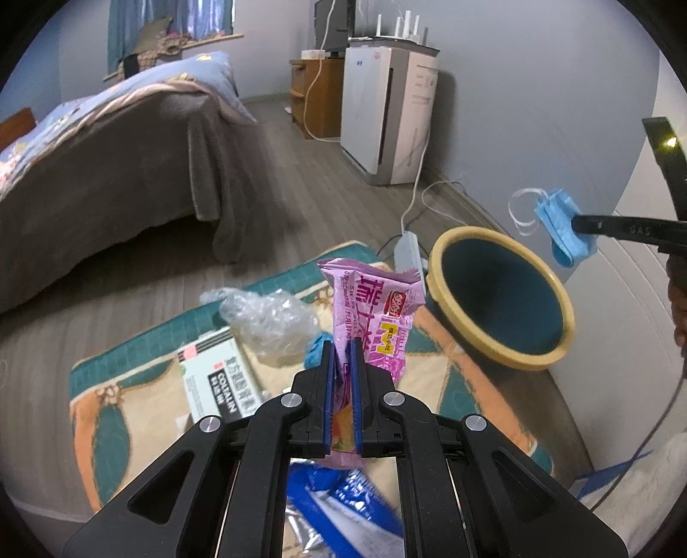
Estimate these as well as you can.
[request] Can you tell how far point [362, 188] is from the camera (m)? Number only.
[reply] 0.987
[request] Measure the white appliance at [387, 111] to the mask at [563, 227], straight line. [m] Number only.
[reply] 0.805
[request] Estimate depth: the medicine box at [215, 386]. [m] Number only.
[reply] 0.214
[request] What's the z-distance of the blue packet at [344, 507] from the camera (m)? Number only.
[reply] 0.150
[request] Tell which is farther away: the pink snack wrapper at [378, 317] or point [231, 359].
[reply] point [231, 359]
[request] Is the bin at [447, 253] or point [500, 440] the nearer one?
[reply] point [500, 440]
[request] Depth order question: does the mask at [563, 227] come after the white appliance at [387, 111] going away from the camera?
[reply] No
